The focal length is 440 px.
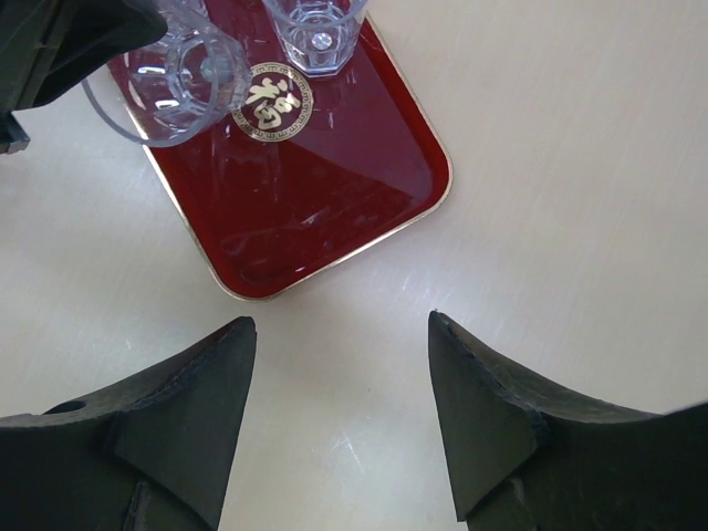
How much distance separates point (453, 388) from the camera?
0.365ft

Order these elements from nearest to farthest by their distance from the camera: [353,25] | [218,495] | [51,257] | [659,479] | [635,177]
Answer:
[659,479], [218,495], [353,25], [51,257], [635,177]

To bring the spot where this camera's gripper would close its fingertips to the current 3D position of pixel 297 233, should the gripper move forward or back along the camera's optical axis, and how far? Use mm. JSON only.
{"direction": "forward", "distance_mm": 141}

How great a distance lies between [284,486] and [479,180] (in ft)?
0.790

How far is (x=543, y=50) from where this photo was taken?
307 millimetres

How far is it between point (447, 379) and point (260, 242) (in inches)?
7.79

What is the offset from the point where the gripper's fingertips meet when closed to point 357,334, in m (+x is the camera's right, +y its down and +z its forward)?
(0.006, 0.024, 0.140)

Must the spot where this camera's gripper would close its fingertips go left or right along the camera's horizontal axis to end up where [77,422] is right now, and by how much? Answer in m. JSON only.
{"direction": "left", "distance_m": 0.034}

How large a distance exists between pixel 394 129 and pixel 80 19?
189 millimetres

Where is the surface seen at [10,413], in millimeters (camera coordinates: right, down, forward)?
(-222, 93, 278)

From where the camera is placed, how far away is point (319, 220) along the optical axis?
11.46 inches

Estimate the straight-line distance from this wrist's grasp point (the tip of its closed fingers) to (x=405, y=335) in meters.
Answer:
0.149

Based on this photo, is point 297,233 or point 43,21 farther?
point 297,233

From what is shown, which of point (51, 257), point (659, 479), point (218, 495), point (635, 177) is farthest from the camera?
point (635, 177)

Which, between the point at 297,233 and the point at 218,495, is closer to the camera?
the point at 218,495

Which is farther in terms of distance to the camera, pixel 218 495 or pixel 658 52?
pixel 658 52

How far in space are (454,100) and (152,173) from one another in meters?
0.211

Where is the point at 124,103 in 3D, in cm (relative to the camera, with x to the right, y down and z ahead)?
(-15.5, -11.1, 29.1)

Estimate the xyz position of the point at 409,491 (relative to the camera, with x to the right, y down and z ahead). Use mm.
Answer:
(35, 146, 285)

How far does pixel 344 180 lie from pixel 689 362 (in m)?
0.268

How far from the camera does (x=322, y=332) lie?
289 millimetres

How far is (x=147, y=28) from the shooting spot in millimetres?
187

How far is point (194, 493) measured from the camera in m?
0.092

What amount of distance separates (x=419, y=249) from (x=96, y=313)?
0.711 ft

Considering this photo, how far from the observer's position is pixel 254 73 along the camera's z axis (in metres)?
0.295

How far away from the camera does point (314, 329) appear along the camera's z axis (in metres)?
0.289

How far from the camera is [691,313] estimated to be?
30.0 cm
